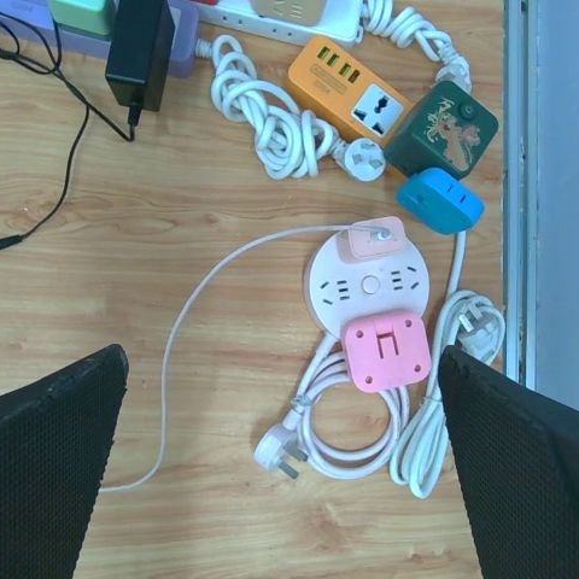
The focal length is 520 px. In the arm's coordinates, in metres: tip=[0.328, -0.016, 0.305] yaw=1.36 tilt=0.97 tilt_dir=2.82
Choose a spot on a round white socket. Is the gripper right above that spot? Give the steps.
Round white socket: at (364, 288)
Spot straight below the gripper: (241, 344)
Error right in the picture: about 0.096 m
Error up in the picture: about 0.045 m
Picture right, in the arm's axes = (cos(yaw), sin(yaw)) = (cos(1.36), sin(1.36)) = (0.209, 0.978)
Picture up, in the arm's axes = (-sin(yaw), cos(yaw)) = (-0.978, 0.209)
Move = error right * picture right + error up * picture up = 0.096 * (0.209, 0.978) + 0.045 * (-0.978, 0.209) = (-0.024, 0.103) m
New position = tip + move = (0.328, -0.016) + (-0.024, 0.103) = (0.304, 0.087) m
Length of the move = sqrt((-0.024)^2 + 0.103^2) = 0.106 m
Lined up (within 0.02 m)? 0.106 >= 0.02, so no
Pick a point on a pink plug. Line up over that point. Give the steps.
Pink plug: at (386, 346)
Spot straight below the gripper: (241, 344)
Error right in the picture: about 0.110 m
Error up in the picture: about -0.001 m
Picture right, in the arm's axes = (cos(yaw), sin(yaw)) = (cos(1.36), sin(1.36)) = (0.209, 0.978)
Picture up, in the arm's axes = (-sin(yaw), cos(yaw)) = (-0.978, 0.209)
Move = error right * picture right + error up * picture up = 0.110 * (0.209, 0.978) + (-0.001) * (-0.978, 0.209) = (0.024, 0.107) m
New position = tip + move = (0.328, -0.016) + (0.024, 0.107) = (0.352, 0.091) m
Length of the move = sqrt(0.024^2 + 0.107^2) = 0.110 m
Lined up before the move (within 0.02 m)? 0.110 >= 0.02, so no
